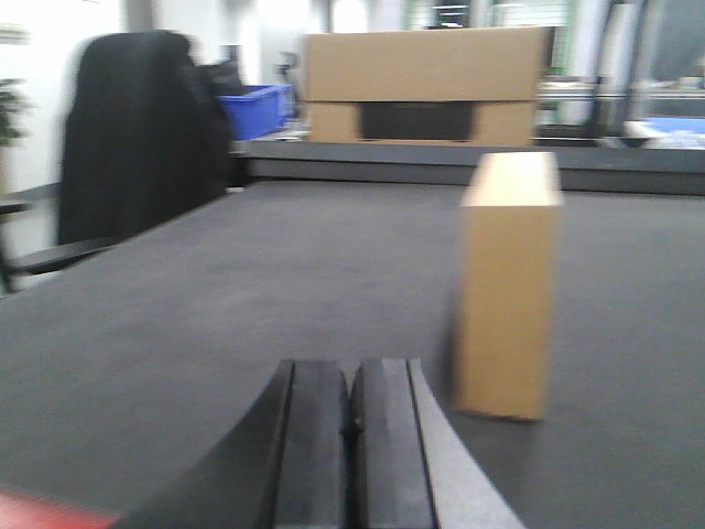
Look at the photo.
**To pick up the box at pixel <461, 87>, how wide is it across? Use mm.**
214 millimeters wide.

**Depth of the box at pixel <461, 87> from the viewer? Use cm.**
About 106.8 centimeters.

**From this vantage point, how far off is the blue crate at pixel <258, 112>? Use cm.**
I'd say 189.2 centimeters.

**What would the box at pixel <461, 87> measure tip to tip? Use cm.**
Around 45.2 centimeters, longest side.

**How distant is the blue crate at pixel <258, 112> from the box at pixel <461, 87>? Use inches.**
They're about 38.7 inches apart.

